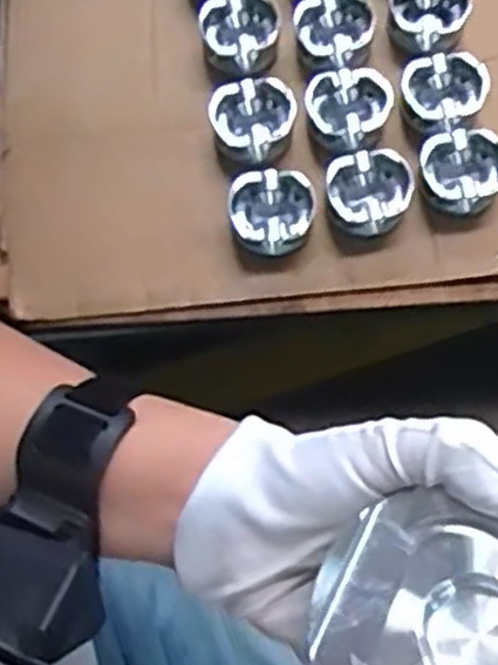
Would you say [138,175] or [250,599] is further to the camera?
[138,175]

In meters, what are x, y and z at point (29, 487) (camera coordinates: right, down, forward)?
(-0.081, 0.056, 0.342)

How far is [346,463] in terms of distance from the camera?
0.298m

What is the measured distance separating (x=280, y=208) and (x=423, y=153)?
0.156 metres

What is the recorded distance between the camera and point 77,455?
0.338m

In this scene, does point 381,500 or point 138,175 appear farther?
point 138,175

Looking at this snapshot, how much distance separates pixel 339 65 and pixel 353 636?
2.442ft

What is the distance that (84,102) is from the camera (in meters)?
0.956

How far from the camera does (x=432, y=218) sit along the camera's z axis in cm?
91.1

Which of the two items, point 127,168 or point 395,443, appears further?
point 127,168

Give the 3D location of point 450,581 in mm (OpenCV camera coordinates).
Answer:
(59, 71, 271)

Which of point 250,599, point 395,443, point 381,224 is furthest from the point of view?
point 381,224

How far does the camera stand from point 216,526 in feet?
1.046

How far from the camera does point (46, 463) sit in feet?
1.115

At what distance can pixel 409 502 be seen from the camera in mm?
290

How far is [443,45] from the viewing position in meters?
0.926

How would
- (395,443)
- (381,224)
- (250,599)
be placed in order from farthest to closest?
(381,224)
(250,599)
(395,443)

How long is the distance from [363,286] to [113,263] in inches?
10.23

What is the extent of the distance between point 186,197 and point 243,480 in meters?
0.658

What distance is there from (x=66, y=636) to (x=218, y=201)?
26.20 inches

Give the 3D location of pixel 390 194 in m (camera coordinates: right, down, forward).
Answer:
(0.146, -0.142, 0.902)

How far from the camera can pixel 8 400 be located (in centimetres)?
37.4

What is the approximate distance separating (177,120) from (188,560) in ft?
2.298
